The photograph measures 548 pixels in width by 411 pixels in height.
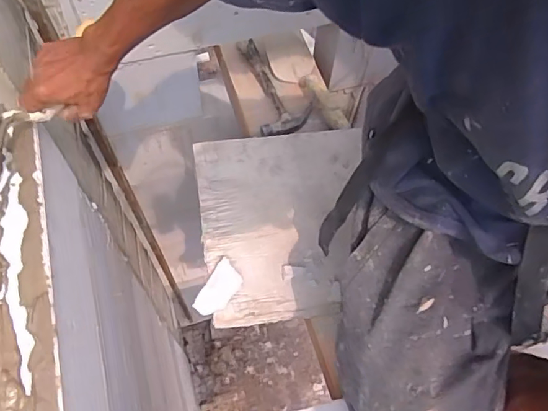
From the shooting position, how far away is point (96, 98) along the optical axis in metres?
0.541

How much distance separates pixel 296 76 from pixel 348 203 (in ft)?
1.497

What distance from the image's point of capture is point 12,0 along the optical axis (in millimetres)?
612

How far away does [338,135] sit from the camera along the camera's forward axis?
840 mm

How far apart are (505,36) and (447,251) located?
300 millimetres

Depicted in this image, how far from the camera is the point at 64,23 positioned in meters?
0.678

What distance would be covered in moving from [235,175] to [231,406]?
5.369 ft

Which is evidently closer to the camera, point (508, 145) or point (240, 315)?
point (508, 145)

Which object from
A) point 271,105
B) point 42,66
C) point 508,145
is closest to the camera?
point 508,145

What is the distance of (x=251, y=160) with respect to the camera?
31.86 inches

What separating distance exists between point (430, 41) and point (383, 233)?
11.49 inches

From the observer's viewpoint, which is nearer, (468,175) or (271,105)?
(468,175)

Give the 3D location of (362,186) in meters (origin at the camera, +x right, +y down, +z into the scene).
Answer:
(0.093, -0.021, 0.531)

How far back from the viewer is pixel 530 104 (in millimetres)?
243

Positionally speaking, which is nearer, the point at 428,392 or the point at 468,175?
the point at 468,175

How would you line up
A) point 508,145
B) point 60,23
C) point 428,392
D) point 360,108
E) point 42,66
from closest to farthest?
point 508,145, point 428,392, point 42,66, point 60,23, point 360,108

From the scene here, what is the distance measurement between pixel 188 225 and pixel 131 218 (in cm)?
18.7

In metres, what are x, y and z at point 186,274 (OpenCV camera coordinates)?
(-0.318, 0.247, 1.776)

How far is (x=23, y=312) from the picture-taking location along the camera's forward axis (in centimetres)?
49.8

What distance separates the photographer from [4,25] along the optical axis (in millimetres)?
590

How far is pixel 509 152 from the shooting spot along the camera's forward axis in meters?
0.279

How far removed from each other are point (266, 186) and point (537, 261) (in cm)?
43.5

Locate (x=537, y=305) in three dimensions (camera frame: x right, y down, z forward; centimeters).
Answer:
(22.9, 8.6, 44.9)
